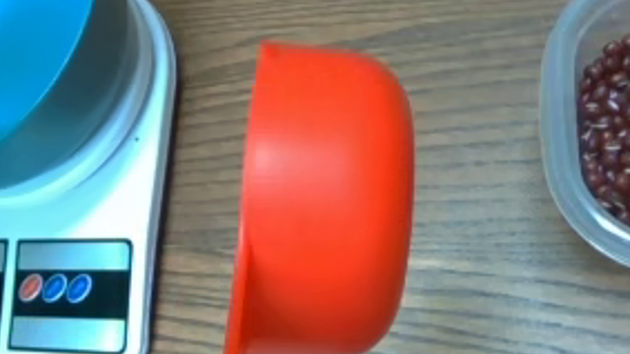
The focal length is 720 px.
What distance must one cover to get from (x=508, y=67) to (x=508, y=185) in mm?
58

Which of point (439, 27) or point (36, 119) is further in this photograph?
point (439, 27)

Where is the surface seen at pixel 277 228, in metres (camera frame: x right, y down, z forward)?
(-0.005, 0.007, 0.101)

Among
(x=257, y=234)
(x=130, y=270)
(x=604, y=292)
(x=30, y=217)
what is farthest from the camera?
(x=30, y=217)

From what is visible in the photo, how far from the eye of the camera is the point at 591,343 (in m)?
0.30

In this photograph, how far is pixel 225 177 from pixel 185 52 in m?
0.08

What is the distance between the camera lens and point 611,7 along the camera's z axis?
27.6cm

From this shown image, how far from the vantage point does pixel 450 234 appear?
32.8cm

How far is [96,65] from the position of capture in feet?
1.01

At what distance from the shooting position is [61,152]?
12.32 inches

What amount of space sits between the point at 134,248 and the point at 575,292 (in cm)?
19.7

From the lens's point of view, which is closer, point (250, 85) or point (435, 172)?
point (435, 172)

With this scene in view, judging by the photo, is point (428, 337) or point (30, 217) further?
point (30, 217)

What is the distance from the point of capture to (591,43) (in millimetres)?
284

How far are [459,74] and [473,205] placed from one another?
0.218 feet

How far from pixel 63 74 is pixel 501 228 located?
0.644ft

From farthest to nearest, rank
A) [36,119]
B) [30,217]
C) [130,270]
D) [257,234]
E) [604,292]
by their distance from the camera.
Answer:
[30,217] > [130,270] > [604,292] > [36,119] > [257,234]

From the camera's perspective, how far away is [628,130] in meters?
0.28

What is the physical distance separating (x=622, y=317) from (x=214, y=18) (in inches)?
9.91

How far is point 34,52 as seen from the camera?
37.8cm

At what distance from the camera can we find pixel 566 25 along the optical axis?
268 mm

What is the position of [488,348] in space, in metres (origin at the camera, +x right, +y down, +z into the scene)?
(0.072, 0.072, 0.307)

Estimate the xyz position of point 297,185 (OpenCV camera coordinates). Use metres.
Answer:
(-0.003, 0.001, 0.102)
